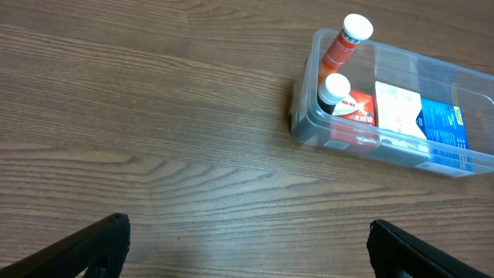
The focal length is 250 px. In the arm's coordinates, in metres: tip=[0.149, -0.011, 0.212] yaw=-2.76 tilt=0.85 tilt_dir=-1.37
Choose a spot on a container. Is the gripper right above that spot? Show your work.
Container: at (446, 83)
Where the gripper would land: (208, 233)
Offset right in the image ≈ 0.333 m
Offset up in the image ≈ 0.212 m
Image right, in the arm's axes = (cos(yaw), sin(yaw)) = (cos(-2.76), sin(-2.76)) = (-0.928, -0.372)
Image up, in the arm's axes = (-sin(yaw), cos(yaw)) = (0.372, -0.928)
Move = offset right · image right + offset up · image up = 0.333 · (-0.928, -0.372) + 0.212 · (0.372, -0.928) = (-0.230, -0.321) m
Goal = tip + move = (0.149, -0.011) + (-0.230, -0.321) = (-0.081, -0.332) m
Length of the move = √((-0.230)² + (-0.321)²) = 0.395 m
Lined up (within 0.02 m)? 0.395 ≥ 0.02, so no
